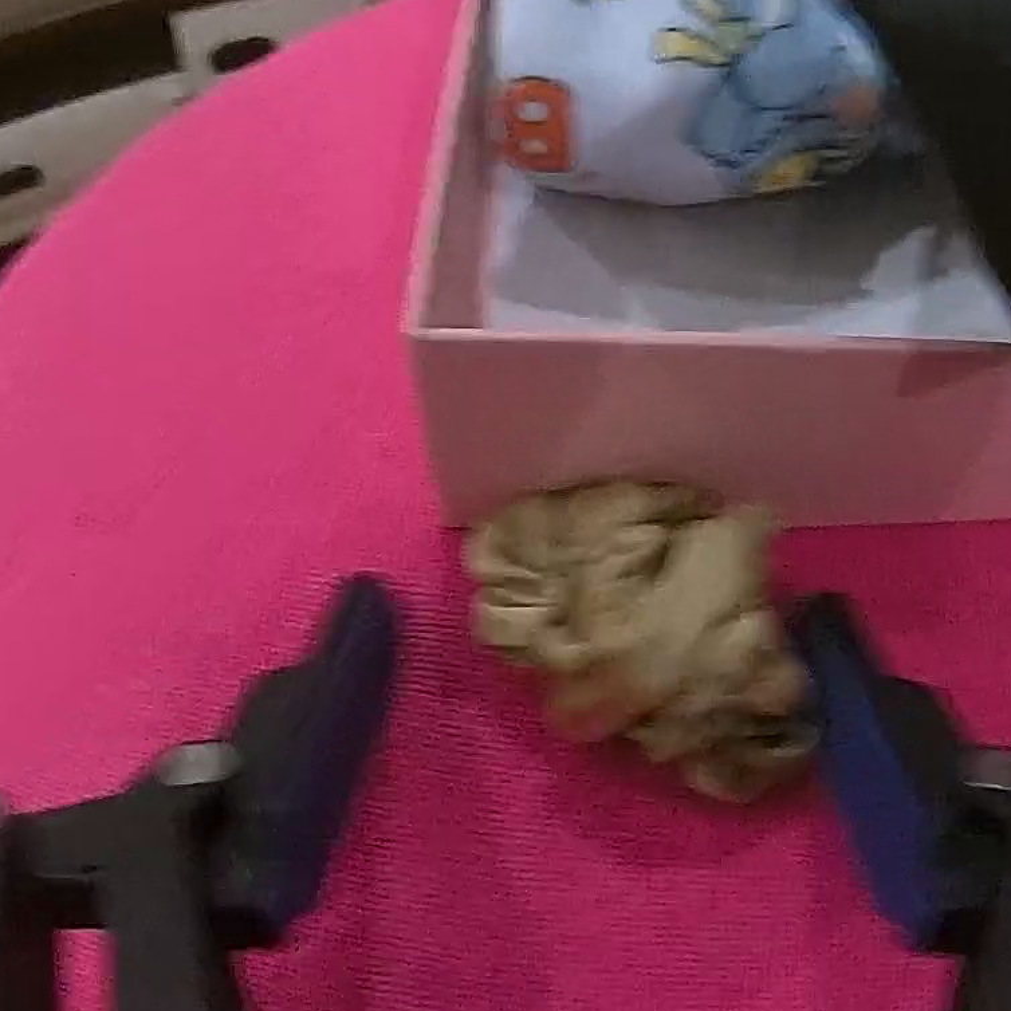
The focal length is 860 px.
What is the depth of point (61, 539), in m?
0.14
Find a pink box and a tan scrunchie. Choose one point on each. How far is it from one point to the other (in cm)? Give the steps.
Pink box: at (858, 439), depth ≈ 13.3 cm
Tan scrunchie: at (637, 628), depth ≈ 11.6 cm
Offset in the image plane ≈ 4.4 cm
Depth offset = 13.3 - 11.6 = 1.7 cm
Distance = √(offset in the image plane² + depth offset²) = √(4.4² + 1.7²) = 4.7 cm
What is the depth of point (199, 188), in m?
0.20
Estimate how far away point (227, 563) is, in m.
0.14
